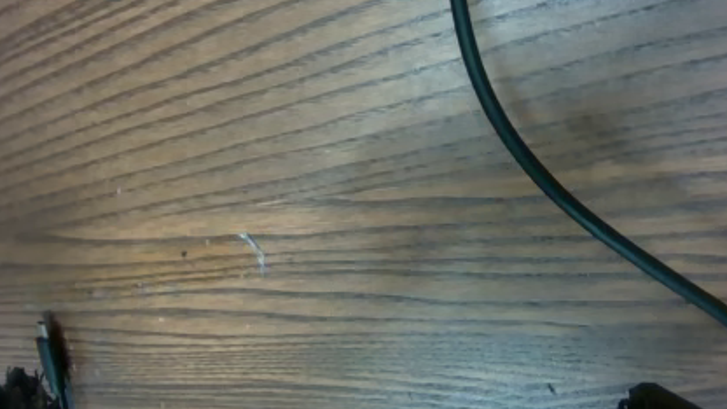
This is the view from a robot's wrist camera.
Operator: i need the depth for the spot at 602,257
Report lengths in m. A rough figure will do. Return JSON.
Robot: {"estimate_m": 0.18}
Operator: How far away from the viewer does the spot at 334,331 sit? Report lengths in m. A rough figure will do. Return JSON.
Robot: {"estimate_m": 0.21}
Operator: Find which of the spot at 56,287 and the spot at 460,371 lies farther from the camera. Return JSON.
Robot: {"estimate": "spot at 56,287"}
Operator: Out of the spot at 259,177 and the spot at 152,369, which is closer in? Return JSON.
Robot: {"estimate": "spot at 259,177"}
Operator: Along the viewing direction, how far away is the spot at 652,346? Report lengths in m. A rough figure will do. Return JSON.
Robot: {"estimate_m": 0.18}
